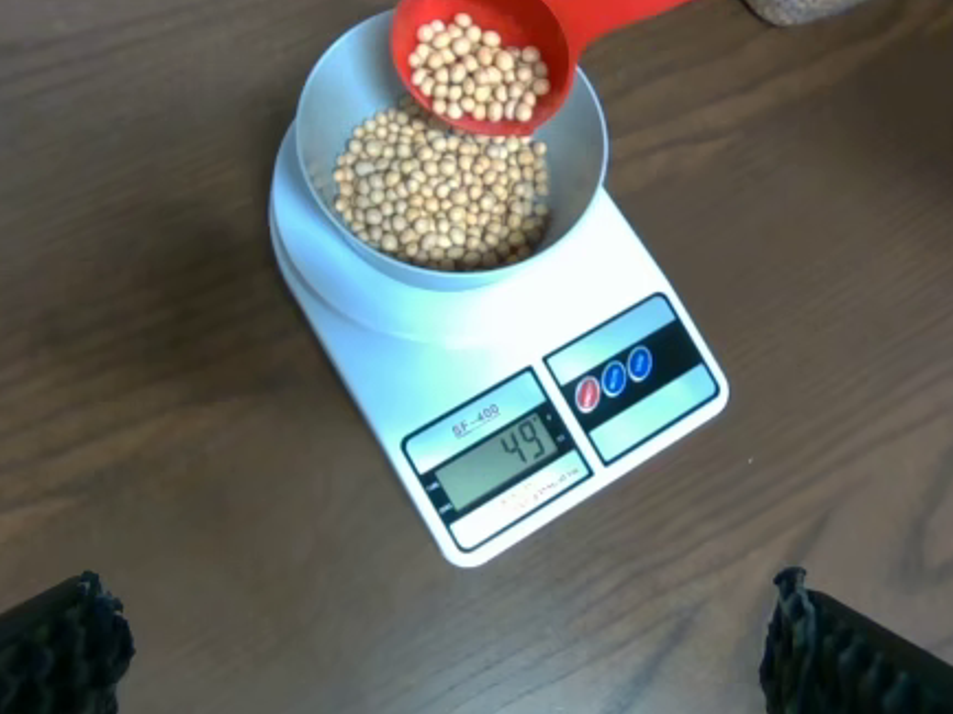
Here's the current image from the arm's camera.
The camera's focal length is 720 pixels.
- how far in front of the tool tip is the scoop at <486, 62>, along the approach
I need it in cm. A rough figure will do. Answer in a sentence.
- In the gripper's forward direction, the gap from the tips to the scoop at <486, 62> measures 20cm.
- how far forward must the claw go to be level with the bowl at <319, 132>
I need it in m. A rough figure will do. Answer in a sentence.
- Along where the gripper points, the separation between its tips and the bowl at <319, 132> is 0.23m.
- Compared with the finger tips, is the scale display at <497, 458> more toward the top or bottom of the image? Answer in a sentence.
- The scale display at <497, 458> is nearer the top of the image than the finger tips.
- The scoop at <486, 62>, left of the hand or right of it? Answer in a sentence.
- Relative to the end effector, the scoop at <486, 62> falls on the right.
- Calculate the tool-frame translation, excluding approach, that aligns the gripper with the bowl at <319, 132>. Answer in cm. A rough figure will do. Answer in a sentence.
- Aligning the claw with the bowl at <319, 132> in the gripper frame takes 5cm left and 3cm up.
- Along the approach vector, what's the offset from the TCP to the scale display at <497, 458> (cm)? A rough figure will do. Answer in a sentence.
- Only counting the approach direction, the scale display at <497, 458> is forward of the fingertip plane by 19cm.
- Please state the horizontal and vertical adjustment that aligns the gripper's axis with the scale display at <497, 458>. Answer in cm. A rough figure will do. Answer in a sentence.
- Aligning the claw with the scale display at <497, 458> in gripper coordinates takes 2cm right and 9cm down.
